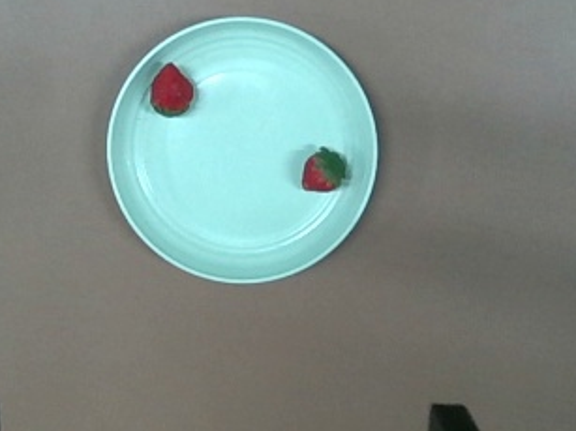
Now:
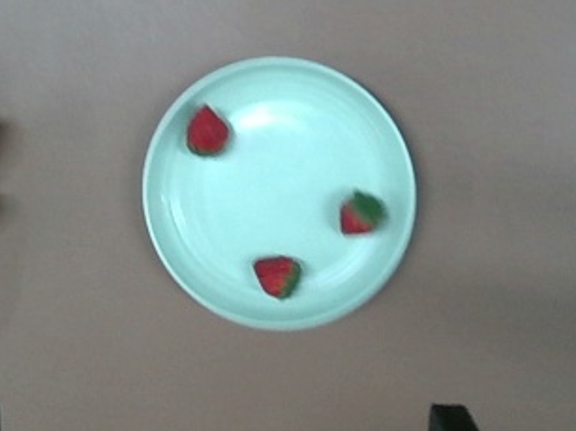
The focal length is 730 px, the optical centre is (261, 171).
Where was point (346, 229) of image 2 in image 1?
[310, 186]
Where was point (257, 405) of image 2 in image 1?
[223, 357]
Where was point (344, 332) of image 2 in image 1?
[307, 285]
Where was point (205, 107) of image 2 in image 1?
[170, 66]
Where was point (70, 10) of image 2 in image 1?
out of view
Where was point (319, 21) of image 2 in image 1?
out of view
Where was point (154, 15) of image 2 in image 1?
out of view
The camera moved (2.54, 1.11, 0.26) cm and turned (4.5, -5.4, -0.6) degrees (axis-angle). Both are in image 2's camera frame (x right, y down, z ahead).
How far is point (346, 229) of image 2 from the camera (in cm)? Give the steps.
Same point in image 1: (310, 186)
Lens distortion: small
Without the rotation = (310, 186) rotated by (-4.5, 5.4, 0.6) degrees = (380, 245)
Shift in x = 380 - 346 = 34 px
Pixels from centre = 380 - 261 = 119 px
Depth = (focal length * move right - pixels from centre * move ahead) / shift = (730 * 2.54 - 119 * 0.26) / 34 = (1854.2 - 30.94) / 34 = 1823.26 / 34 = 53.6 cm
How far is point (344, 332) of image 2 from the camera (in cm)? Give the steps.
Same point in image 1: (307, 285)
Lens distortion: small
Without the rotation = (307, 285) rotated by (-4.5, 5.4, 0.6) degrees = (376, 347)
Shift in x = 376 - 344 = 32 px
Pixels from centre = 376 - 261 = 115 px
Depth = (focal length * move right - pixels from centre * move ahead) / shift = (730 * 2.54 - 115 * 0.26) / 32 = (1854.2 - 29.9) / 32 = 1824.3 / 32 = 57.0 cm
